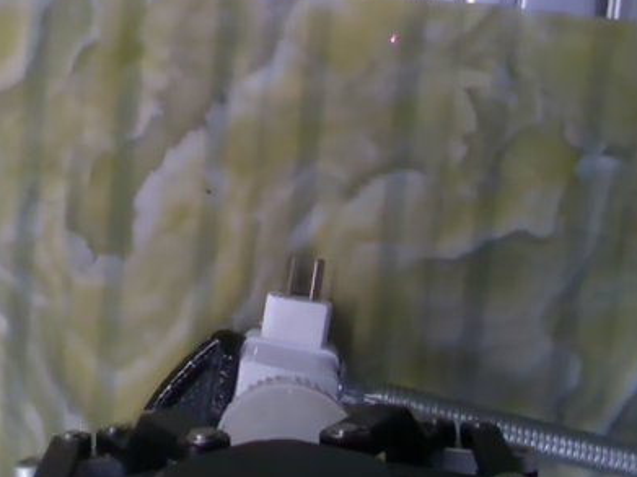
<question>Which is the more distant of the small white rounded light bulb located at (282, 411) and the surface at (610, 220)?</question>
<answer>The surface at (610, 220)</answer>
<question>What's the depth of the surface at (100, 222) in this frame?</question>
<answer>32.0 cm</answer>
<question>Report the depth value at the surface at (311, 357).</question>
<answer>30.1 cm</answer>
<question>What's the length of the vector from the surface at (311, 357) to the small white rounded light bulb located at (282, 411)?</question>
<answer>6.3 cm</answer>
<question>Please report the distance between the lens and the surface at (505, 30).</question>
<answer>31.6 cm</answer>
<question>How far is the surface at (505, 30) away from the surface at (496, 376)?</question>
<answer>15.1 cm</answer>
